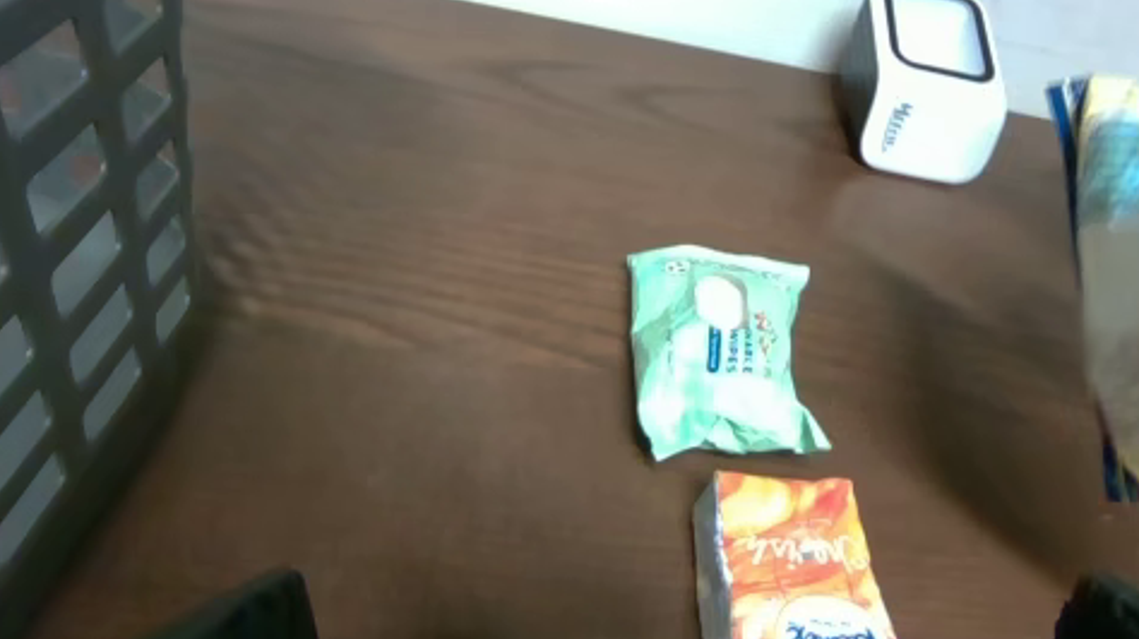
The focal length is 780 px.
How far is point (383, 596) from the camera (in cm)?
23.2
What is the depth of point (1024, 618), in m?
0.28
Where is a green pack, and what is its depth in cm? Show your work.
Pixel: (714, 301)
Opposite edges: (635, 358), (788, 345)
Size in the image = √((788 - 635)² + (358 - 345)²) = 154 px
Actual size ≈ 6.1 cm
Depth = focal length · actual size / size in the image = 780 · 6.1 / 154 = 30.9 cm
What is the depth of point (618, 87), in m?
0.50
